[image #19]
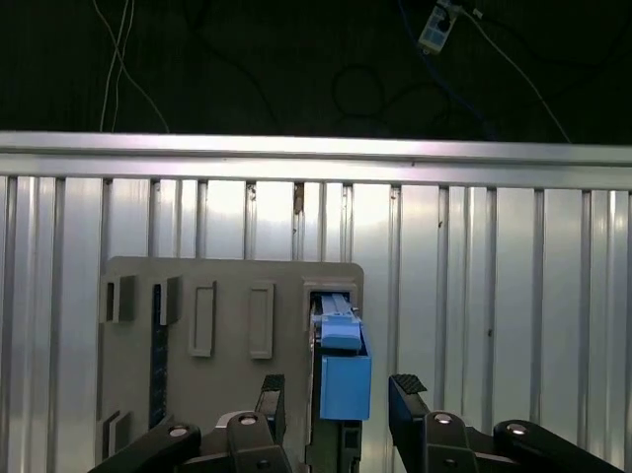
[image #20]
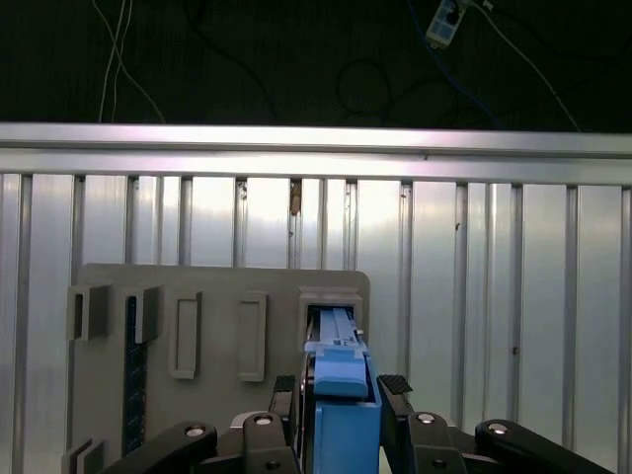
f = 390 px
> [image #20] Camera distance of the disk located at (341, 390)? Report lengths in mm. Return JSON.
{"result_mm": 120}
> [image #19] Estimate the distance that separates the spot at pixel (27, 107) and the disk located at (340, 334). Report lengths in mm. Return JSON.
{"result_mm": 1400}
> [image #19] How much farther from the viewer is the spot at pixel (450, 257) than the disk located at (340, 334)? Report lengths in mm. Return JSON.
{"result_mm": 162}
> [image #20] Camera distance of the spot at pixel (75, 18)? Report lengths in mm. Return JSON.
{"result_mm": 1139}
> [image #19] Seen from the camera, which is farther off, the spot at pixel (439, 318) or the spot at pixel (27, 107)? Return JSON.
{"result": "spot at pixel (27, 107)"}
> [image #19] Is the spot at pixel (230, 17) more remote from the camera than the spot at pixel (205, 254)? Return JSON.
{"result": true}
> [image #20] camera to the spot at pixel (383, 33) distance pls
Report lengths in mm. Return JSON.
{"result_mm": 1107}
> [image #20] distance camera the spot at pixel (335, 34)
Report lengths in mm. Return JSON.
{"result_mm": 1110}
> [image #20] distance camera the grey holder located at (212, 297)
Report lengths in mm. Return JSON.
{"result_mm": 273}
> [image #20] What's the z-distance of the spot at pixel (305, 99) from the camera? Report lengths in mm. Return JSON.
{"result_mm": 1111}
